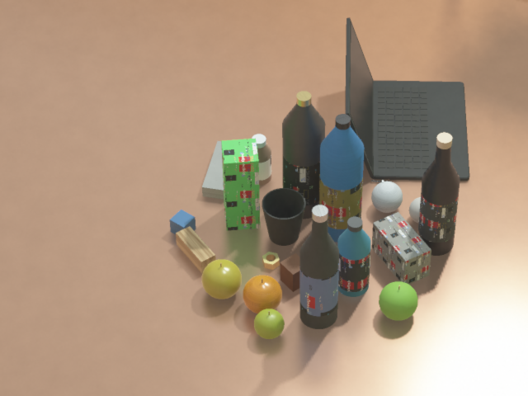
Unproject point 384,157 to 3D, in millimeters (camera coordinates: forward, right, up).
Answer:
(3632, 264, 87)

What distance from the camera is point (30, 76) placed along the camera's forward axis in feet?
12.657

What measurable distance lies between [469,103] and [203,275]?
2.676 feet

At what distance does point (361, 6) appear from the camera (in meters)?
4.021

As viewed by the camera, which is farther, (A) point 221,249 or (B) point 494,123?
(B) point 494,123

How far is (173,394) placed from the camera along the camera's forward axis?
3200 millimetres

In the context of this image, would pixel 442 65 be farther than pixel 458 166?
Yes

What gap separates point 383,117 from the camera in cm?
372.3

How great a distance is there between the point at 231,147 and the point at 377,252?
1.227 feet

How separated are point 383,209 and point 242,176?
32.0cm

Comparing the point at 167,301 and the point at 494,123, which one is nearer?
the point at 167,301

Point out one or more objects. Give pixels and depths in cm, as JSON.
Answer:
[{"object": "ball", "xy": [387, 196], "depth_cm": 348.6}]

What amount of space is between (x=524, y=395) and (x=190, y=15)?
134.1 centimetres

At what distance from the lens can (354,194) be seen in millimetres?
3384

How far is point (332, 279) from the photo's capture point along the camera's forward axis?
3.218 metres

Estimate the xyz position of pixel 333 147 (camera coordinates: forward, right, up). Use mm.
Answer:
(3305, 139, 101)

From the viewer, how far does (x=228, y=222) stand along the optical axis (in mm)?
3484

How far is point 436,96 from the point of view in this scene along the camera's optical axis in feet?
12.370
